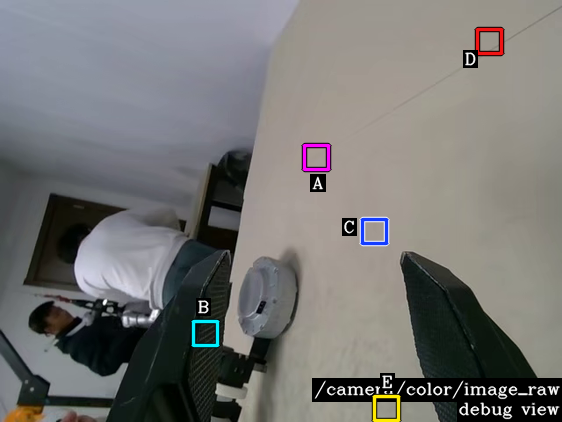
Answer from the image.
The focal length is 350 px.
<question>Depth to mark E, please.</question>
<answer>202 mm.</answer>
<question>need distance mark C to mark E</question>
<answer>116 mm.</answer>
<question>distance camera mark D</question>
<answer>198 mm.</answer>
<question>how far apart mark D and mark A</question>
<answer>228 mm.</answer>
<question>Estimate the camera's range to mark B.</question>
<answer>75 mm.</answer>
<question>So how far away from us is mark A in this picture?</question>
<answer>410 mm.</answer>
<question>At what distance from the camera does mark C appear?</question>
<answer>260 mm.</answer>
